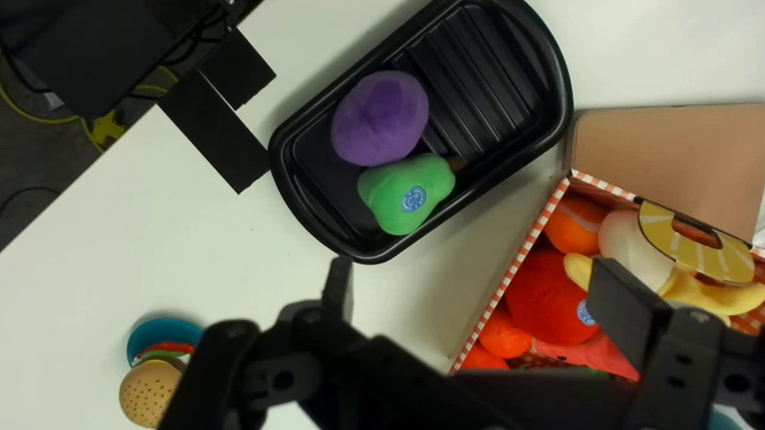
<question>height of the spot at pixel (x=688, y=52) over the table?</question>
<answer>About 0.000 m</answer>
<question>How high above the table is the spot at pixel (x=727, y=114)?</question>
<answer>About 0.016 m</answer>
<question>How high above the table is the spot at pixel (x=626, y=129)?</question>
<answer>About 0.017 m</answer>
